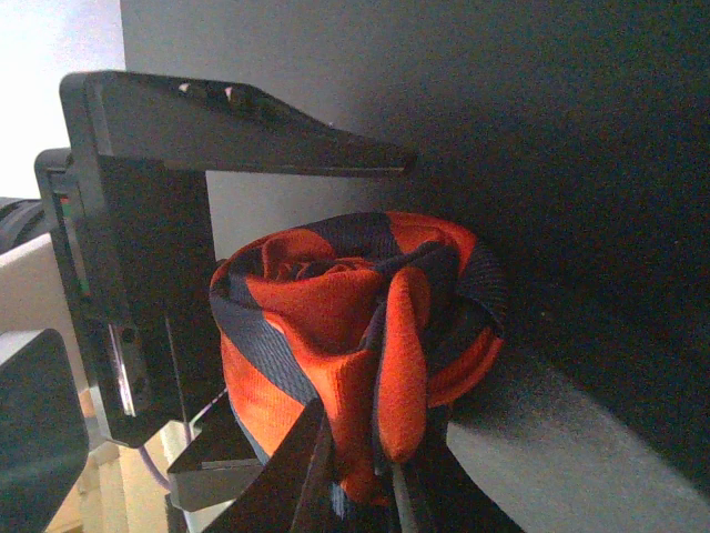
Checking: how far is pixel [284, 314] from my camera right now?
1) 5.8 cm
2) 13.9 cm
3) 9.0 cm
3) 9.0 cm
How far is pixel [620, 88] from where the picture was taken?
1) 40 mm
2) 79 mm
2) 79 mm
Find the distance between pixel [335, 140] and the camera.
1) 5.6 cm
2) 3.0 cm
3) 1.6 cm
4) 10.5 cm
4) 10.5 cm
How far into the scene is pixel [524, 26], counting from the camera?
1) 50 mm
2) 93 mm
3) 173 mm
2) 93 mm
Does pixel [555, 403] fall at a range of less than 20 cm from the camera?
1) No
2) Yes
2) Yes
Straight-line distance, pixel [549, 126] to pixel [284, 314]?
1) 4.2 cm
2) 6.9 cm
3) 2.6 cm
2) 6.9 cm
